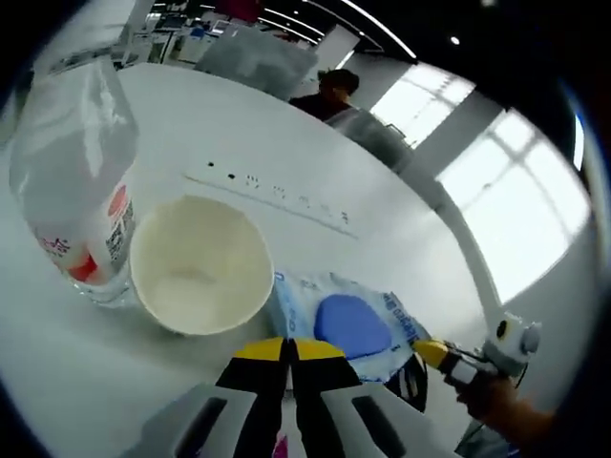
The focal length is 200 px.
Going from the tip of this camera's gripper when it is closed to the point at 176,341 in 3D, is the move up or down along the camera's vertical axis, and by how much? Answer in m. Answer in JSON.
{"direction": "down", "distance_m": 0.034}

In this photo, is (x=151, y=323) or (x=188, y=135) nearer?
(x=151, y=323)

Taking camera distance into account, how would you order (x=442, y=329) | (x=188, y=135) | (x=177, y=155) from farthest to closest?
(x=442, y=329), (x=188, y=135), (x=177, y=155)

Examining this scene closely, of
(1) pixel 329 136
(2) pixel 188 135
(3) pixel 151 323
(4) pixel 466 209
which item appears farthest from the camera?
(4) pixel 466 209

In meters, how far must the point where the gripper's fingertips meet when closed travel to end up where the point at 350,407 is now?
0.08

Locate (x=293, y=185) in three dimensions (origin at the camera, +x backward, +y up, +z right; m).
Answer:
(-0.366, 0.103, -0.009)

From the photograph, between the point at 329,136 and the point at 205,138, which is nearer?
the point at 205,138

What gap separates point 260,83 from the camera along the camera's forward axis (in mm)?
705

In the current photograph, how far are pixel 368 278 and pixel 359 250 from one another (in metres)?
0.06

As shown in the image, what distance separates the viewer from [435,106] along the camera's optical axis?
205.0cm

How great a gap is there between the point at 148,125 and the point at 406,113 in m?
3.63

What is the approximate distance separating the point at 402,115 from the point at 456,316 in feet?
11.10

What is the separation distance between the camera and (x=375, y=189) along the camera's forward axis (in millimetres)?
642

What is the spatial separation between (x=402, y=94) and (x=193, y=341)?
162.58 inches

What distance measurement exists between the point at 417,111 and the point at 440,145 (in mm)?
842

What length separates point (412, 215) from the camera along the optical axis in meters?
0.76

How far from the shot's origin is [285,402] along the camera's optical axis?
0.14m

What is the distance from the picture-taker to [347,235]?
369mm

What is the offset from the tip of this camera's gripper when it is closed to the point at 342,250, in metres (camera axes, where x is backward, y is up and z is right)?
(-0.207, 0.035, 0.075)

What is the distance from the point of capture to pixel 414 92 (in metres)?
2.35

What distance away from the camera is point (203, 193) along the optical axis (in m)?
0.24

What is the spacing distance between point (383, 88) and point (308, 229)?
4.19 metres

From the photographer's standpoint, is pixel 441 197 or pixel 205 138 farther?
pixel 441 197

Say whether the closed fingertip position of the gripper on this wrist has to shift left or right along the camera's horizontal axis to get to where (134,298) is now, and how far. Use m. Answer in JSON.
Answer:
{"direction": "left", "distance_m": 0.142}

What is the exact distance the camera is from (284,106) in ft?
2.37

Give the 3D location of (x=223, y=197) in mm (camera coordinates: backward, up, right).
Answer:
(-257, 60, -100)

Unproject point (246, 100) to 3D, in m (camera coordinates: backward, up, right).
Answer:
(-0.549, 0.474, -0.173)
